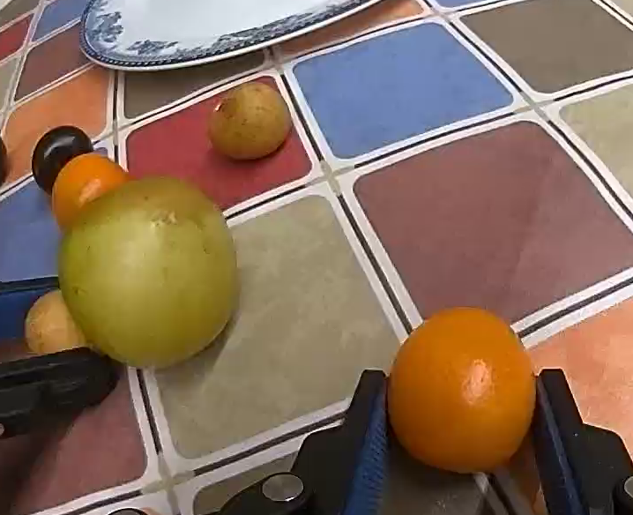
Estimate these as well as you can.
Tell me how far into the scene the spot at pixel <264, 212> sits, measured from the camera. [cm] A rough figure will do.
17 centimetres.
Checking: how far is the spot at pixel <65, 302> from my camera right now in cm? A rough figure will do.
13 centimetres.
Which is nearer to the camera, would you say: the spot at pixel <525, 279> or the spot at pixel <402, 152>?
The spot at pixel <525, 279>.
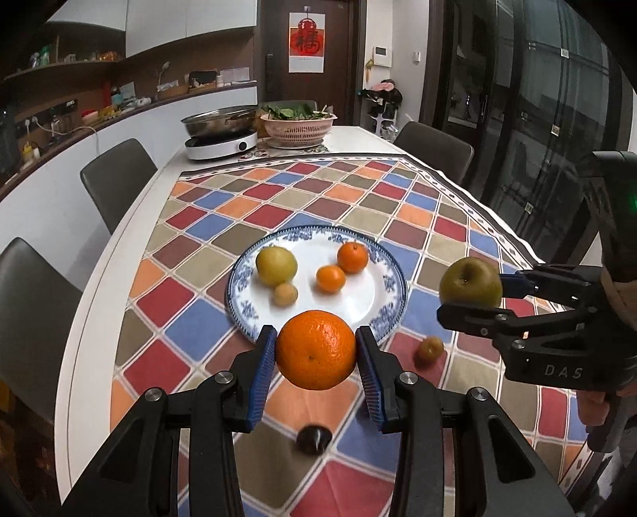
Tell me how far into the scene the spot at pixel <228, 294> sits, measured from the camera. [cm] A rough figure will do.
27 centimetres.
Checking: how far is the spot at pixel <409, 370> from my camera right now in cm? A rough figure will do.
22 centimetres.
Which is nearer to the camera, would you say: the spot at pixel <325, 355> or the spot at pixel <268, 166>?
The spot at pixel <325, 355>.
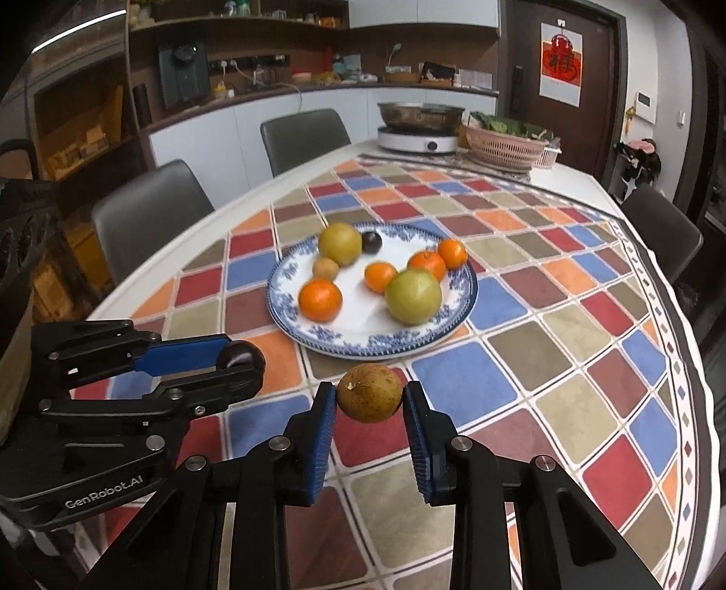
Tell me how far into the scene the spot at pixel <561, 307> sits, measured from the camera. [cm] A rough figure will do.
26 centimetres.
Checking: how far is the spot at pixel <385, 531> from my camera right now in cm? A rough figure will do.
13 centimetres.
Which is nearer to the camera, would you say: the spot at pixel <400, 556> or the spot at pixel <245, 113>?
The spot at pixel <400, 556>.
